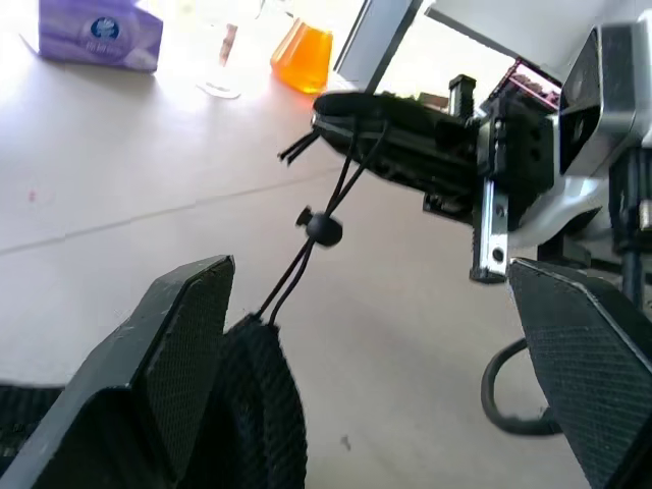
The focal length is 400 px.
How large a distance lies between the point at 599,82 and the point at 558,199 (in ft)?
0.172

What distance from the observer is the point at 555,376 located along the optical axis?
8.1cm

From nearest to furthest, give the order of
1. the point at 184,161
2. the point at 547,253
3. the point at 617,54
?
1. the point at 617,54
2. the point at 547,253
3. the point at 184,161

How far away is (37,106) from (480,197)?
1.166ft

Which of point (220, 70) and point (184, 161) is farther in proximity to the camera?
point (220, 70)

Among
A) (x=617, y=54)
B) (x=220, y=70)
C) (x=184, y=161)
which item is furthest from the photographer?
(x=220, y=70)

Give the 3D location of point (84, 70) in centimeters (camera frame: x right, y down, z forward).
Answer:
(-24.4, -17.7, 40.0)

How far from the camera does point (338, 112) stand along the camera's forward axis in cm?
17.6

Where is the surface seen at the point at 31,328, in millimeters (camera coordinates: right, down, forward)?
(-148, 41, 199)

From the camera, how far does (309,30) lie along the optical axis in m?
0.590

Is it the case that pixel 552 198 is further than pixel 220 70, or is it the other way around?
pixel 220 70

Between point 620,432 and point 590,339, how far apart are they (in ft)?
0.049

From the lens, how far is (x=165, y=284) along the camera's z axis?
0.078 meters

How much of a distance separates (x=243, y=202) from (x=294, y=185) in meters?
0.074

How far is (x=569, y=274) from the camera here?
0.082m

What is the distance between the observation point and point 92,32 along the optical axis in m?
0.388

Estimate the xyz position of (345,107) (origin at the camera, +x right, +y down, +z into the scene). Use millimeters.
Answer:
(9, -61, 175)

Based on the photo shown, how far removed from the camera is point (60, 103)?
0.345m

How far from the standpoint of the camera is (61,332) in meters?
0.204

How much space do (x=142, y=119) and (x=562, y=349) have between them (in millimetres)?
405

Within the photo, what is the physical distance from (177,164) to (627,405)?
1.174ft

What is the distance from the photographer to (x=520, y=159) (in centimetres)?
16.5

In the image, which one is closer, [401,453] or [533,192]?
[533,192]
